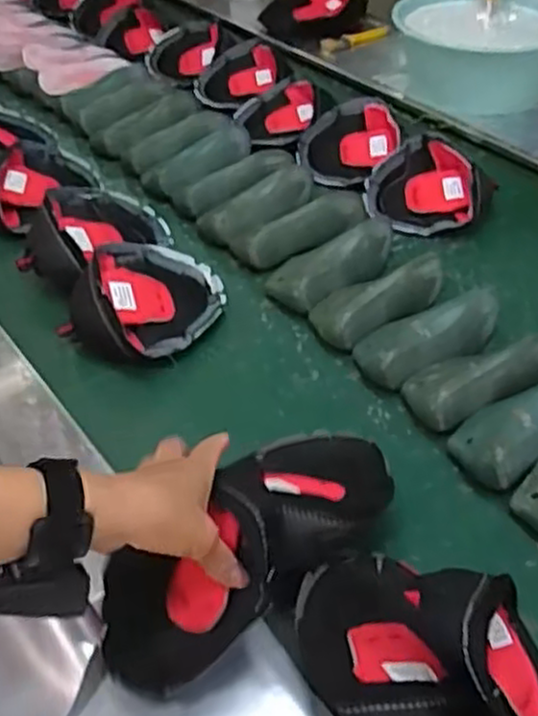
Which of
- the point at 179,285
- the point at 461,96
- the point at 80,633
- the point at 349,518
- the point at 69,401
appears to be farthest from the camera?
the point at 461,96

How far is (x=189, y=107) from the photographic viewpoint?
1225mm

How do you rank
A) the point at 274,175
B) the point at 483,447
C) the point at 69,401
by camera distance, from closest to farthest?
1. the point at 483,447
2. the point at 69,401
3. the point at 274,175

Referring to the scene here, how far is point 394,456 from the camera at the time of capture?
0.721m

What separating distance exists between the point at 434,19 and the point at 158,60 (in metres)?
0.534

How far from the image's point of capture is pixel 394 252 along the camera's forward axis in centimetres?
98.3

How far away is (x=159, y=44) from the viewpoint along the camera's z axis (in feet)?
4.855

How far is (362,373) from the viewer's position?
0.803 m

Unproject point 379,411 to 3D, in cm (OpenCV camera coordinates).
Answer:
(11.7, 5.6, 77.9)

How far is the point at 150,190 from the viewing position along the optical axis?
110.5 centimetres

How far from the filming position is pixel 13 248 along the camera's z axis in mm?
994

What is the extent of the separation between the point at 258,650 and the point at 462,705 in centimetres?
14.9

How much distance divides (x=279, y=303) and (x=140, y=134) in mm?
452

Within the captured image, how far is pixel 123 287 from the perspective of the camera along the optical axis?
0.844 m

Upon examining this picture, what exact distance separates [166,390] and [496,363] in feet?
1.131

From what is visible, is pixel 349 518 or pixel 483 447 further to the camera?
pixel 483 447

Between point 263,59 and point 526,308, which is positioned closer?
point 526,308

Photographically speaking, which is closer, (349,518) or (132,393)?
(349,518)

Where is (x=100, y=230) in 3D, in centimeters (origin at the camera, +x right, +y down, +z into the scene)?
(-21.2, -16.2, 95.1)

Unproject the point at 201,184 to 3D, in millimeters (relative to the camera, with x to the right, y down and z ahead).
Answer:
(-93, -242, 1040)

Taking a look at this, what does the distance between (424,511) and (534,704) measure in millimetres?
205

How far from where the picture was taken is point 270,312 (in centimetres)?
89.2

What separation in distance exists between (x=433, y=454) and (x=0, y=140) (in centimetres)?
81.7
